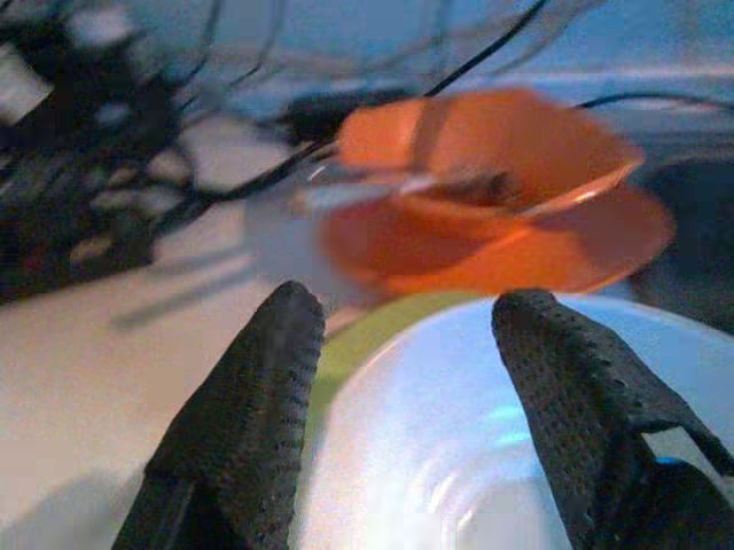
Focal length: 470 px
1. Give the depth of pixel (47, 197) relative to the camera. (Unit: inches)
11.9 in.
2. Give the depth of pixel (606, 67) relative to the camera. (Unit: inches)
18.8 in.
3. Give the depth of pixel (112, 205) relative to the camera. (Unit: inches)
13.9 in.
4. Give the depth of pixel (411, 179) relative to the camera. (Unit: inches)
11.2 in.
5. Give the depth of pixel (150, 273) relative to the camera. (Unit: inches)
13.5 in.
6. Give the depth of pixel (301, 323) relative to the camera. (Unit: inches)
3.5 in.
